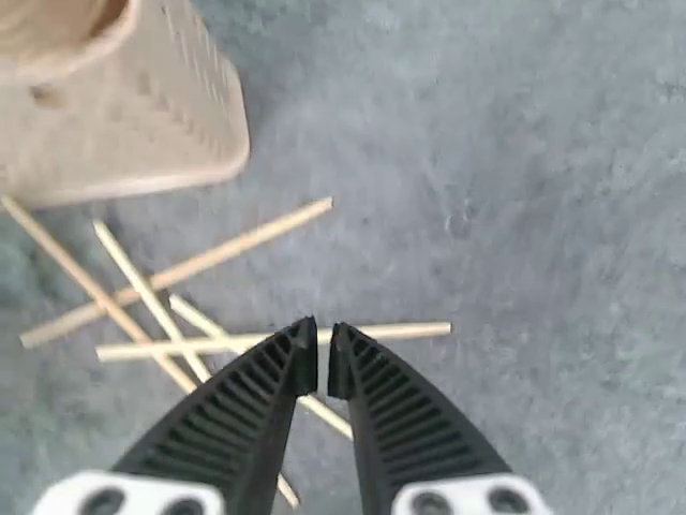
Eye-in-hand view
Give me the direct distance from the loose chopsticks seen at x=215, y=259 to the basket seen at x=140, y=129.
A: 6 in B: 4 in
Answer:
B
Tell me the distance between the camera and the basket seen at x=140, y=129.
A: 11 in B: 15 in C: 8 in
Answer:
C
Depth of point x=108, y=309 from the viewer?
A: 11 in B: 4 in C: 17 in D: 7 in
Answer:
A
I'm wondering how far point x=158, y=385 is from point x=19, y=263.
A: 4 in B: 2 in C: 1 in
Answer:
A
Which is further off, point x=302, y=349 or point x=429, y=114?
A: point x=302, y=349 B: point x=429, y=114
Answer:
B
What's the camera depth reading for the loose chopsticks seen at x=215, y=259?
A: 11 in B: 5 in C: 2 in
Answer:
A
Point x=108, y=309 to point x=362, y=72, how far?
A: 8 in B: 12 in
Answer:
A
